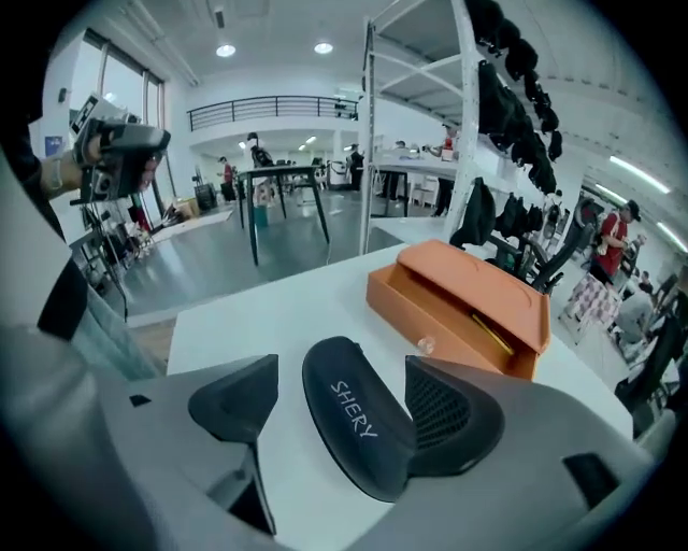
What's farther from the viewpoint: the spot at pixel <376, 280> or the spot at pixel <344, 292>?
the spot at pixel <344, 292>
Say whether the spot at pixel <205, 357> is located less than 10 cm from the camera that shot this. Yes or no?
no
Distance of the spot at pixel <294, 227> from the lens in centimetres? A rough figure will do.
roughly 204 cm
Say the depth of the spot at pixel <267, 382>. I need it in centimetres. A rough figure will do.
roughly 7 cm
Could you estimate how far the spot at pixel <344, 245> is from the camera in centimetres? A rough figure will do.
roughly 165 cm
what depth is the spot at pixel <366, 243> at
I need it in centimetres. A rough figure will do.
roughly 111 cm
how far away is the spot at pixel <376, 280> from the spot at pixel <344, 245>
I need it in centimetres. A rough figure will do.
roughly 145 cm
